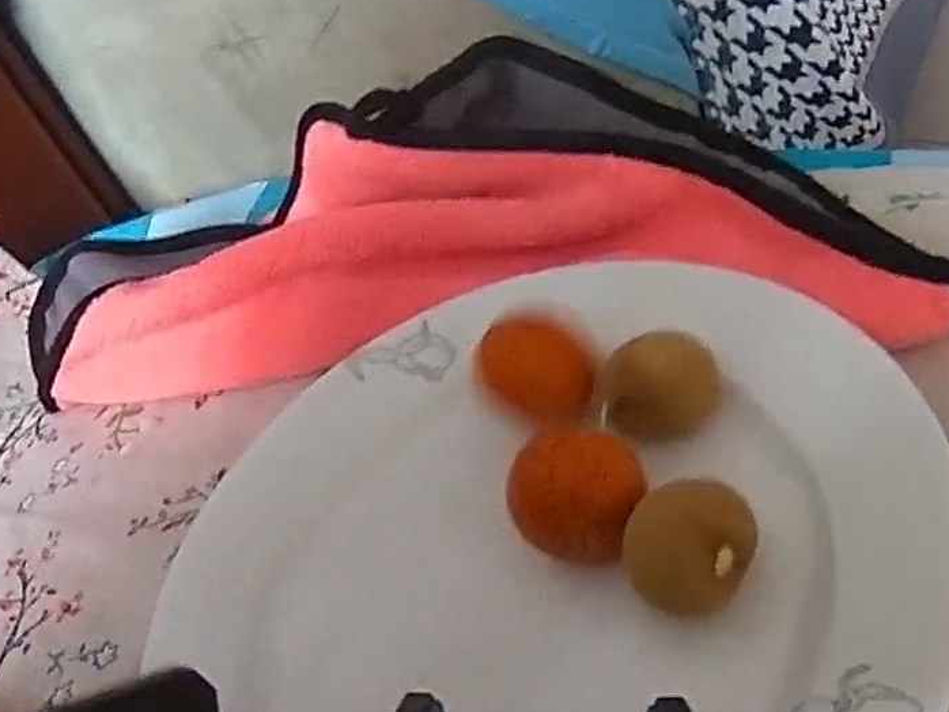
farther from camera: the white plate or the pink cloth?
(a) the white plate (b) the pink cloth
(b) the pink cloth
